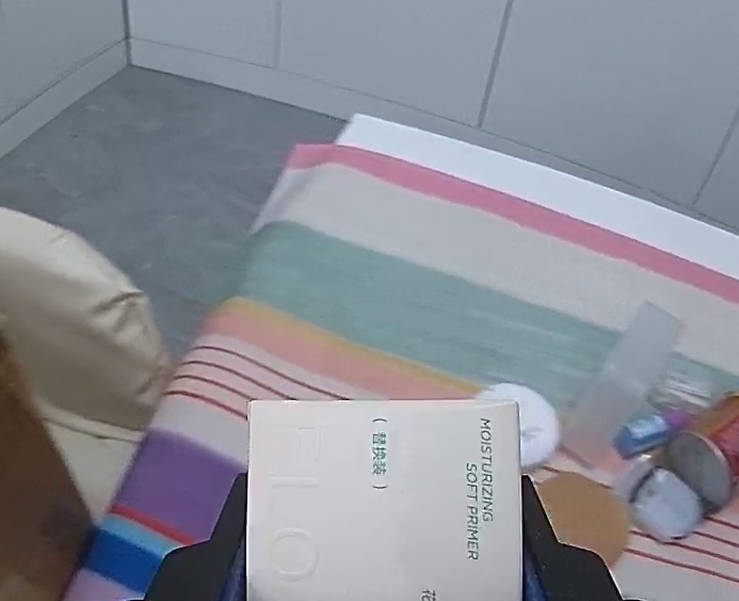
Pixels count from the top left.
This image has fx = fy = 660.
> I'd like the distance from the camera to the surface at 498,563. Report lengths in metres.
0.089 m
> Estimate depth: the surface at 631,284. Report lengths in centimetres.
48.5 cm
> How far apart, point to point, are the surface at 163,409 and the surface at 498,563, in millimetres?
307 mm
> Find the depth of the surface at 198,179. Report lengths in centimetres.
123.4 cm
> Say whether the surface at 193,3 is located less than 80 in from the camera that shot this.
Yes
